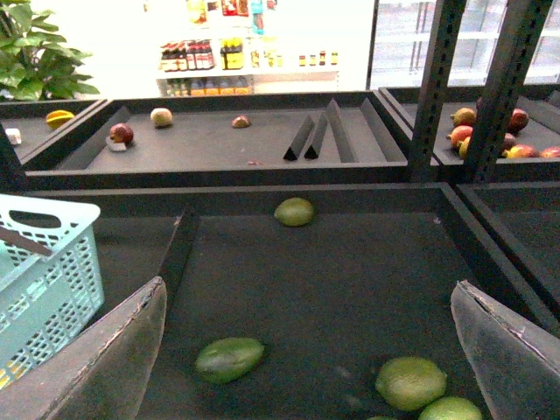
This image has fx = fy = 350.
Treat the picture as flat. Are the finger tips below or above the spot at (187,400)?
above
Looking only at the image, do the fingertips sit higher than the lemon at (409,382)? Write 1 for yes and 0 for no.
1
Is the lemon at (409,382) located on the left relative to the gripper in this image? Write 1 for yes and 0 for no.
0
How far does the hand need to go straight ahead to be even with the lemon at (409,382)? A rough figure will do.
around 20 centimeters
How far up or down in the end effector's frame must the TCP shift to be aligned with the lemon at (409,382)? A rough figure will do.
33 centimeters down
